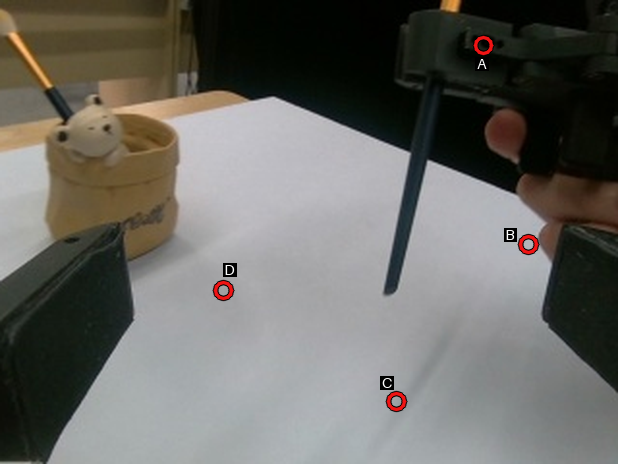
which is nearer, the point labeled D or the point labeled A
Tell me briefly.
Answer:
Looks like the point labeled A.
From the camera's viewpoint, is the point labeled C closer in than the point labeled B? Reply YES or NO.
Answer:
YES
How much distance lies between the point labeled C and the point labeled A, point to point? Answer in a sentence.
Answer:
They're about 178 mm apart.
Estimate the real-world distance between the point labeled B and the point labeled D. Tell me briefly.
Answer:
Somewhere around 296 mm.
